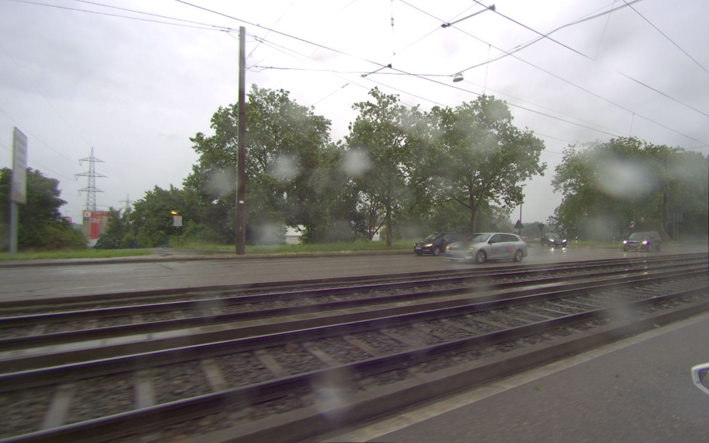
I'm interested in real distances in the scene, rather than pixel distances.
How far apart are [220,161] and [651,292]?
3493 centimetres

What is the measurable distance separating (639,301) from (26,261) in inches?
799

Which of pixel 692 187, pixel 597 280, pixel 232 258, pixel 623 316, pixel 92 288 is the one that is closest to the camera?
pixel 623 316

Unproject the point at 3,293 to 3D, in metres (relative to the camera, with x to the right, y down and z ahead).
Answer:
(-7.74, 1.46, 7.96)

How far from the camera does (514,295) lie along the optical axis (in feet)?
29.3

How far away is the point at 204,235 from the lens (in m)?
34.7

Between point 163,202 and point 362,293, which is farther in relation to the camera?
point 163,202

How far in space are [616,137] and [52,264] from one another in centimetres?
6189

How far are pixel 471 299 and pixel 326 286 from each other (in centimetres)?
367

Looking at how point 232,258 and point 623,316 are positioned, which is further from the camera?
point 232,258

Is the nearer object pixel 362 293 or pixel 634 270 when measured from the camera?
pixel 362 293

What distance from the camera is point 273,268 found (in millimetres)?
12973

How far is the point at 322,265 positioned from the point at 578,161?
50.3 meters

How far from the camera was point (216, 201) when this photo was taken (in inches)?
1416

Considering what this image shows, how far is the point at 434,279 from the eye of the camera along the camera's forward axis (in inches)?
429

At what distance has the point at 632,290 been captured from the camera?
1000 centimetres

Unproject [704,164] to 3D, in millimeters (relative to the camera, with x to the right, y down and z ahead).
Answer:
(69693, -11435, 73087)

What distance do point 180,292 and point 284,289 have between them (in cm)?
234

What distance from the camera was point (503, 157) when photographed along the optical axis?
32.2m

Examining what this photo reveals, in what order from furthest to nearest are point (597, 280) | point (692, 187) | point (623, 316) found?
point (692, 187) > point (597, 280) > point (623, 316)

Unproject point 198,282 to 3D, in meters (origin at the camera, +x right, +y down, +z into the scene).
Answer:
(-4.16, 1.48, 9.53)

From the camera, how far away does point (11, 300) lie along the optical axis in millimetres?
7324

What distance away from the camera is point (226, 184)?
36842 mm
